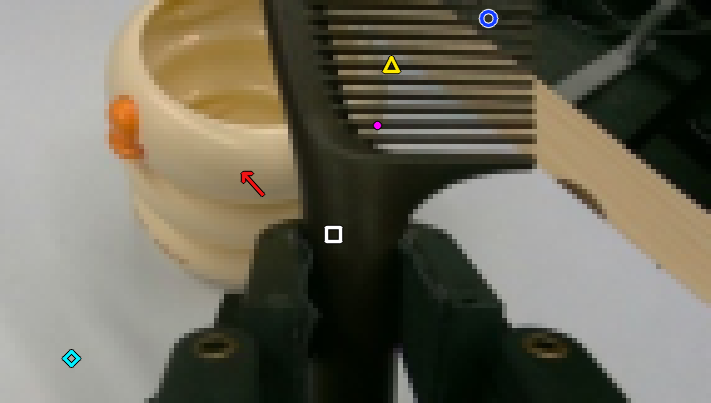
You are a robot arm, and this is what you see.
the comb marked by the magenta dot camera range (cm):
7.9
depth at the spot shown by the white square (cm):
7.9
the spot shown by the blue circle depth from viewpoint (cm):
8.4
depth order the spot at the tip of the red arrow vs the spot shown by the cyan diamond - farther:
spot shown by the cyan diamond
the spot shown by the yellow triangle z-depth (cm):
8.0
